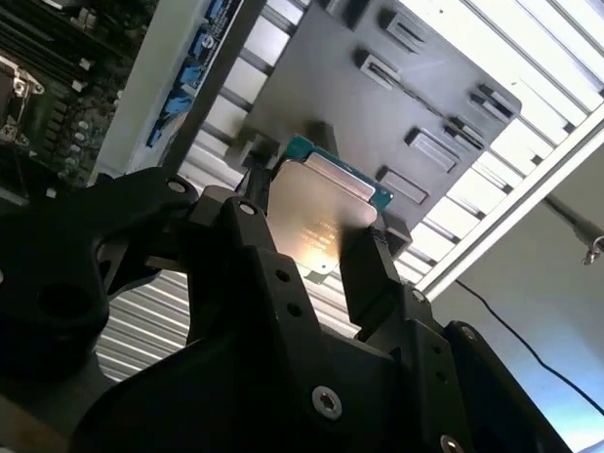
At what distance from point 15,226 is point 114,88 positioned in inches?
12.44

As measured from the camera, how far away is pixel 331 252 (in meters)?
0.153

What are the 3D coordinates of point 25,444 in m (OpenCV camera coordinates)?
(-0.041, 0.032, 0.056)

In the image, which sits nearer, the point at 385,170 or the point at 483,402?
the point at 483,402

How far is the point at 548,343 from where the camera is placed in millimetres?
1765

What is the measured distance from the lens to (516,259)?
4.938 ft

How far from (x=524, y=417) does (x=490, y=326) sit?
1.827 metres

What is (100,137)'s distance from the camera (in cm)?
36.1

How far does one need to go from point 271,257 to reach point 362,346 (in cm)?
3.0

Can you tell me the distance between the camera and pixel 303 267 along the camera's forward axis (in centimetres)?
15.9

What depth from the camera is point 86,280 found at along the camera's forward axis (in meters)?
0.067

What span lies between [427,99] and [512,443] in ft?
1.085

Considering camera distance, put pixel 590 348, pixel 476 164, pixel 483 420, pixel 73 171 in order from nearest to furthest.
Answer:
pixel 483 420, pixel 73 171, pixel 476 164, pixel 590 348

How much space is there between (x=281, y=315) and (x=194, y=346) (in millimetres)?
18

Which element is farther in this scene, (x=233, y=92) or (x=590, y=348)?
(x=590, y=348)

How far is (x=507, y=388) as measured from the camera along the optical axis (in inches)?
3.70

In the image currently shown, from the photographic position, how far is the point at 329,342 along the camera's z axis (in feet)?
0.277

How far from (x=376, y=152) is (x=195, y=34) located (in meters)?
0.232

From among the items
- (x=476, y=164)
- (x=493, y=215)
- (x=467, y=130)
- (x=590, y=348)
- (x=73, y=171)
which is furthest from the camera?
(x=590, y=348)

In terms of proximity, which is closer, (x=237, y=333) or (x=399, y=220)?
(x=237, y=333)

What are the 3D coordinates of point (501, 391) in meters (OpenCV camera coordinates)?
(0.049, 0.041, 0.094)

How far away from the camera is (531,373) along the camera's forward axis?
6.130ft

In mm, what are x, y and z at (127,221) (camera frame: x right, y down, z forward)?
(-39, -1, 85)
